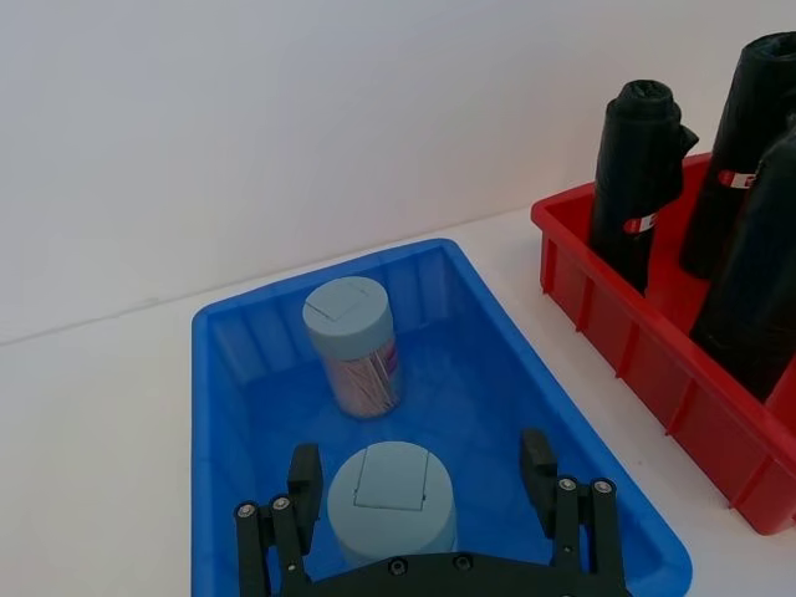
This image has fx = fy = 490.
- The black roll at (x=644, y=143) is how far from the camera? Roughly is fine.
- Approx. 0.26 metres
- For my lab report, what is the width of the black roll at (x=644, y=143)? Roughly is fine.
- Approx. 0.05 metres
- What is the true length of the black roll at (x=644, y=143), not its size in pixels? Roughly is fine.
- Approx. 0.10 metres
